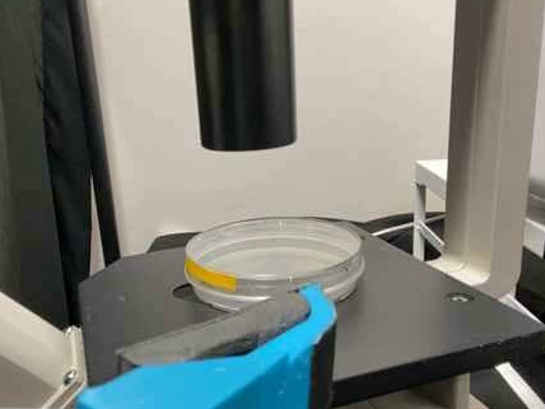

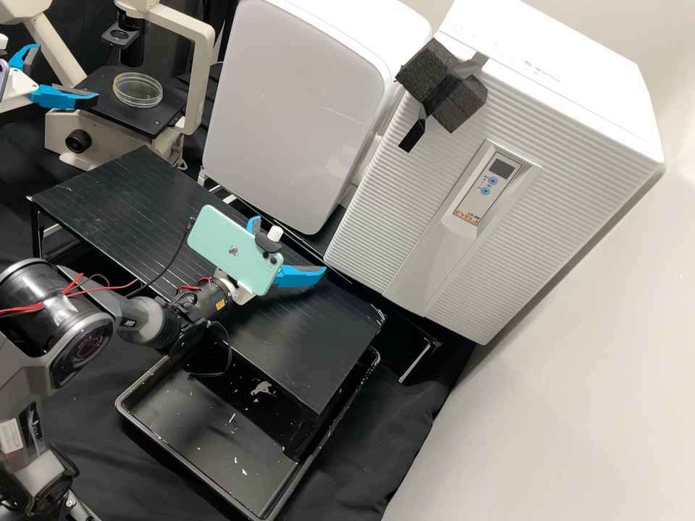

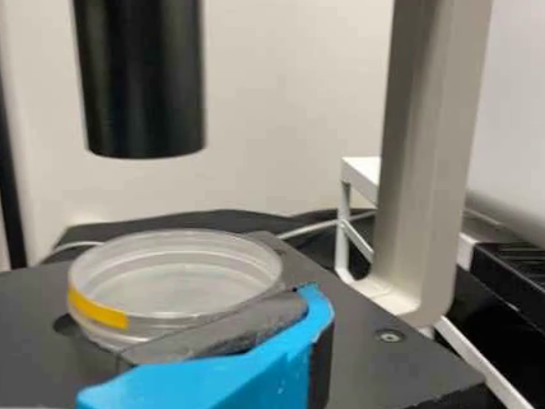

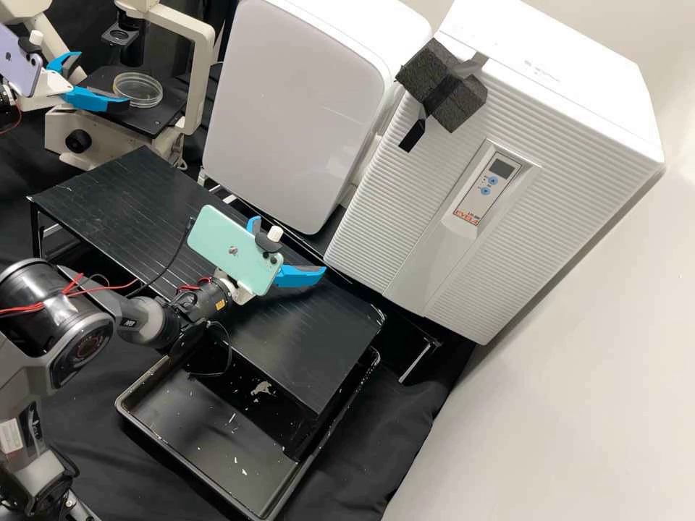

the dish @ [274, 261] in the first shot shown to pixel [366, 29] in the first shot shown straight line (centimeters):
79
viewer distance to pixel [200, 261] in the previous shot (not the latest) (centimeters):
23
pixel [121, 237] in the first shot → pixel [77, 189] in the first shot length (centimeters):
13
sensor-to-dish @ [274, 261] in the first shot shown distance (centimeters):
26
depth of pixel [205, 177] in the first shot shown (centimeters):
100
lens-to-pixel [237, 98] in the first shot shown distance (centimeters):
23
